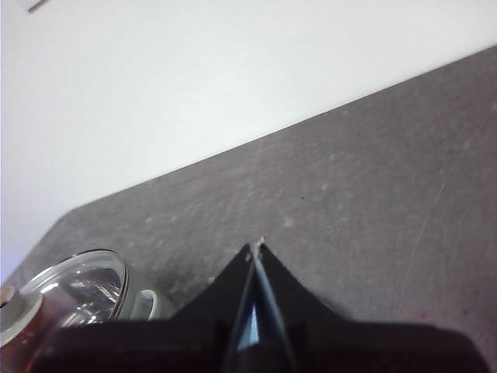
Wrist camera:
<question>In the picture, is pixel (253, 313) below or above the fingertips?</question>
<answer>below</answer>
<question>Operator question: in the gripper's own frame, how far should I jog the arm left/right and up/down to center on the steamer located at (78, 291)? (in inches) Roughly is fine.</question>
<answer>left: 9 in, then down: 9 in</answer>
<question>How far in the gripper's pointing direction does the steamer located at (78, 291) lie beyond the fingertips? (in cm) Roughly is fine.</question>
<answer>about 27 cm</answer>
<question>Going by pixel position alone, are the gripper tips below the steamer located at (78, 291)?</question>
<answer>no</answer>
